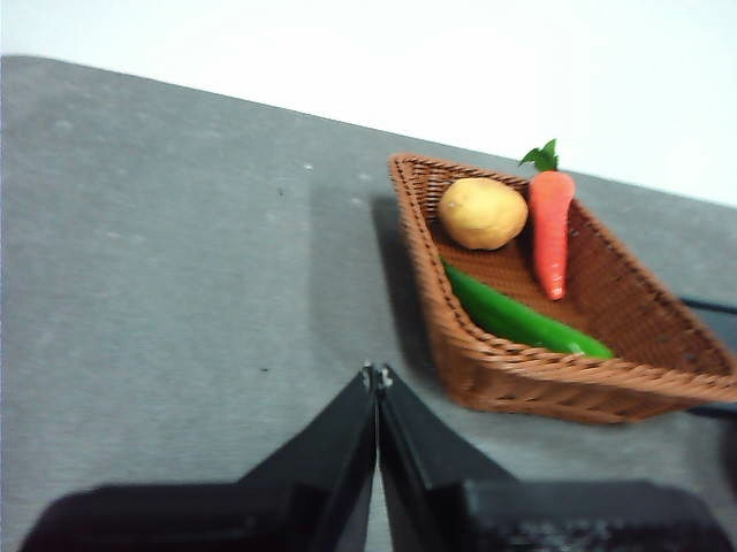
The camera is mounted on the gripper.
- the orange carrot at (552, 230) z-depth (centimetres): 46.0
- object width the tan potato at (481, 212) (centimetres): 7.7
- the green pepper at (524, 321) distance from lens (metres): 0.340
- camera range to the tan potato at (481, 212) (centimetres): 43.7
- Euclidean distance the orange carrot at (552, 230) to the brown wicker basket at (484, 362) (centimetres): 23.8
